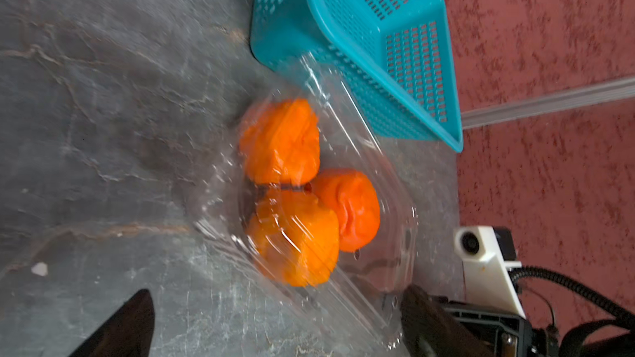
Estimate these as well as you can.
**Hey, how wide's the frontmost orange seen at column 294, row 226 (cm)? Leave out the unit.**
7.1

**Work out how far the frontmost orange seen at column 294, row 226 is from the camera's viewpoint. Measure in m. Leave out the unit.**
0.195

